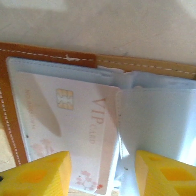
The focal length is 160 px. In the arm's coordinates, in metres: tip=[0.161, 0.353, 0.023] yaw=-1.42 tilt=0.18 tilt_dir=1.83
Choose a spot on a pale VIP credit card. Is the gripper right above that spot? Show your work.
Pale VIP credit card: pixel (73, 118)
Spot straight below the gripper: (104, 152)
Error right in the picture ≈ -0.018 m
Error up in the picture ≈ 0.023 m
Picture right, in the arm's axes = (cos(yaw), sin(yaw)) = (cos(-1.42), sin(-1.42)) = (0.150, -0.989)
Picture up, in the arm's axes = (-sin(yaw), cos(yaw)) = (0.989, 0.150)
Move = error right × picture right + error up × picture up = -0.018 × (0.150, -0.989) + 0.023 × (0.989, 0.150) = (0.020, 0.021) m
New position = tip + move = (0.161, 0.353) + (0.020, 0.021) = (0.181, 0.374) m
Length of the move = √(0.020² + 0.021²) = 0.029 m
Lined up (within 0.02 m)? 0.029 ≥ 0.02, so no
